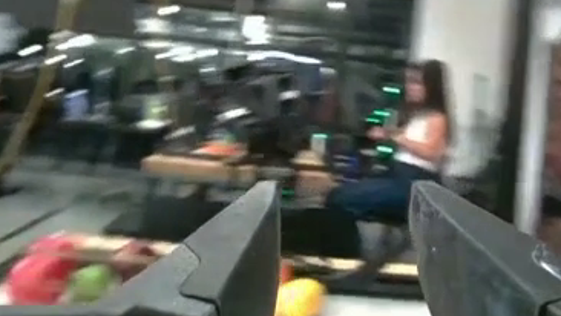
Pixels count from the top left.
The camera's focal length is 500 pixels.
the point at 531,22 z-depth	0.749 m.
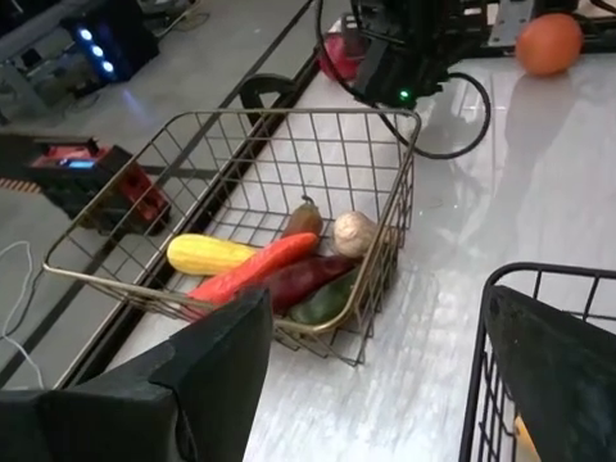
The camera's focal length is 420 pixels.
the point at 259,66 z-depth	2.885 m.
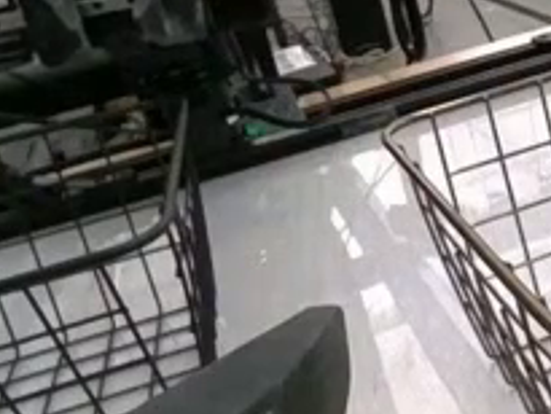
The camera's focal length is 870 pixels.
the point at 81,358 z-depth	0.582 m.
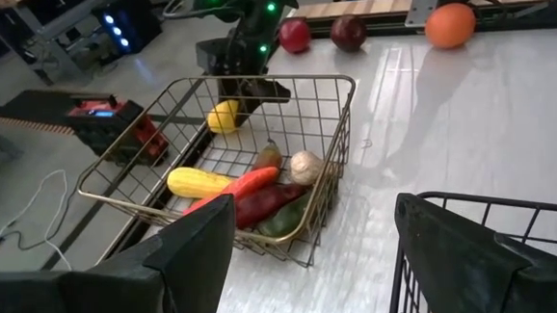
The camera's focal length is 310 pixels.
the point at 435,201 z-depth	0.359 m.
